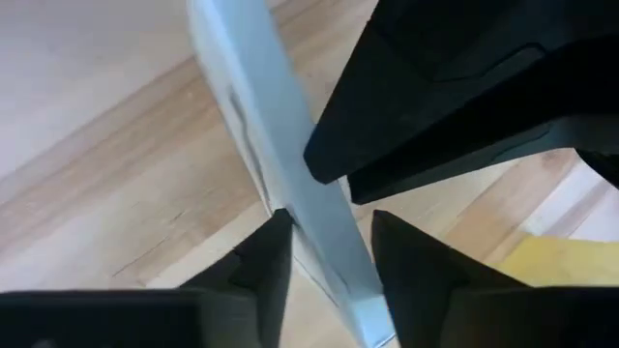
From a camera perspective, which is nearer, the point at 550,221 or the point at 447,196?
the point at 447,196

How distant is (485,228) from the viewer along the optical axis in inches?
8.84

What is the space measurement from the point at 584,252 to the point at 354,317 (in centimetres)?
18.6

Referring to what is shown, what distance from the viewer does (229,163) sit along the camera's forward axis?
15.9cm

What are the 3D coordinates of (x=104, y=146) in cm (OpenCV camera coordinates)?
(-9.0, -1.2, 14.0)

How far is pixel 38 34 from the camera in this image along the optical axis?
0.129 m

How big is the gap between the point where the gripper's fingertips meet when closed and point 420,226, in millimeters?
115

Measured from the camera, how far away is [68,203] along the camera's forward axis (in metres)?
0.136

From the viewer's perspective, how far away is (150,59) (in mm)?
144

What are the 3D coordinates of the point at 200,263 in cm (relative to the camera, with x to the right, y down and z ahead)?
(-5.3, 4.5, 15.8)

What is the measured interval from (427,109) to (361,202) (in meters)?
0.041

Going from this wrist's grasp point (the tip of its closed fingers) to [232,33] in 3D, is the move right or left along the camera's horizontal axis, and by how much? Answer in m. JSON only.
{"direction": "left", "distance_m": 0.029}

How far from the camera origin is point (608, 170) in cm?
12.2

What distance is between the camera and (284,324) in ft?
0.578

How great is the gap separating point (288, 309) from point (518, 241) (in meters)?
0.183

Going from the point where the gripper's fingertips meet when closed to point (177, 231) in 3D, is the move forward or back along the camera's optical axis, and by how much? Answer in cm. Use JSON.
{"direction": "forward", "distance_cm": 4.4}

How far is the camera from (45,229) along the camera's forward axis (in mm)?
134

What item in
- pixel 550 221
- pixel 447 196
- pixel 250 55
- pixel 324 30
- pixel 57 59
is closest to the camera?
pixel 250 55

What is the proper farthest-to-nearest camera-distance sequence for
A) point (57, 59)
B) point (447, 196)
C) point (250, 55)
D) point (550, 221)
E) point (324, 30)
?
point (550, 221)
point (447, 196)
point (324, 30)
point (57, 59)
point (250, 55)

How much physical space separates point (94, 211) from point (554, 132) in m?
0.170

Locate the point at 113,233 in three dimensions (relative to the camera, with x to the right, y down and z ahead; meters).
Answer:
(-0.089, 0.027, 0.143)

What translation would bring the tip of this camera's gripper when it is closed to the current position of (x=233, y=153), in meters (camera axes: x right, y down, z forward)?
(-0.048, -0.029, 0.051)

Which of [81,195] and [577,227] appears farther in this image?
[577,227]

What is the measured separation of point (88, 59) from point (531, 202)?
11.66 inches

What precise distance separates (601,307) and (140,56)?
0.549ft

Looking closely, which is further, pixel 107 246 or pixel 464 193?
pixel 464 193

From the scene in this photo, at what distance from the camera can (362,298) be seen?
9.7 centimetres
